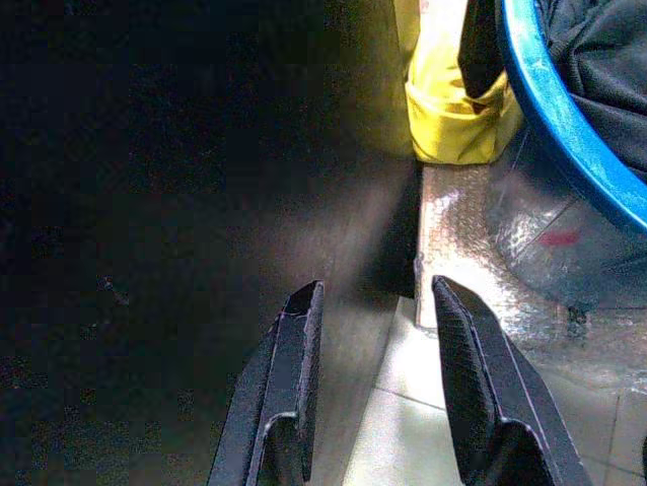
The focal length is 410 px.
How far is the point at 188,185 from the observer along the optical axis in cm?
12.5

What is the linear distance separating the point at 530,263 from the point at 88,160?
0.36 meters

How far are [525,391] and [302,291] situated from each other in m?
0.05

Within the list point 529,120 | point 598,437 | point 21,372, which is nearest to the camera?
point 21,372

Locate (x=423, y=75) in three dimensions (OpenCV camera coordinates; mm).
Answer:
(110, -184, 450)

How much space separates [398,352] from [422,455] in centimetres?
15.6

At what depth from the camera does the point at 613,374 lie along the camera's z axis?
43.1 cm

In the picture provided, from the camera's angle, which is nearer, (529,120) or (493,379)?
(493,379)

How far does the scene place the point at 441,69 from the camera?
1.441 ft

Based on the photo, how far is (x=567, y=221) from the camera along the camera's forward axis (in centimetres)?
27.0

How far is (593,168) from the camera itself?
0.520 feet

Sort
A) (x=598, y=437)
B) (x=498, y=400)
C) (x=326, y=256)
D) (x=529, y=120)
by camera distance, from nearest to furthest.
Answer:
(x=498, y=400)
(x=529, y=120)
(x=326, y=256)
(x=598, y=437)

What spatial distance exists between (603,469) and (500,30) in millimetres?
641

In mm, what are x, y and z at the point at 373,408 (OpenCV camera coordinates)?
(80, 265, 656)

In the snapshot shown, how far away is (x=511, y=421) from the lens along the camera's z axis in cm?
6.6

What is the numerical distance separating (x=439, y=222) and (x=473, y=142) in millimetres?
98

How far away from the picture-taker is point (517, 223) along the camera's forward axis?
348 millimetres

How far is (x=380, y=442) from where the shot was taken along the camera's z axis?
64.7cm

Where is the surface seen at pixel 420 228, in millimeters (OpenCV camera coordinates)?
(113, -16, 482)

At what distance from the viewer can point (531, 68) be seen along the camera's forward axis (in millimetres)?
172

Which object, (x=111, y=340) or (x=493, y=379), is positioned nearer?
(x=493, y=379)
